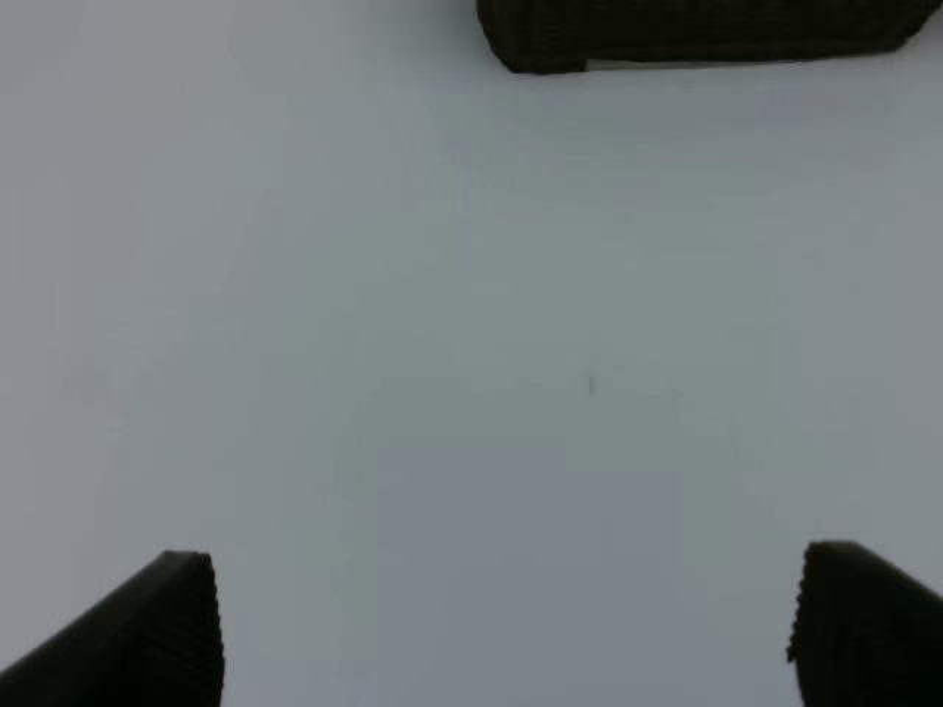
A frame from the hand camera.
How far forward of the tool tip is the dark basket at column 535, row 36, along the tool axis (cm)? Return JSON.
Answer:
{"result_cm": 43.0}
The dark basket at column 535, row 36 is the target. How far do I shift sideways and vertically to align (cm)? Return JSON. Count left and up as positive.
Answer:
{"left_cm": -3.0, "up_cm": 4.4}
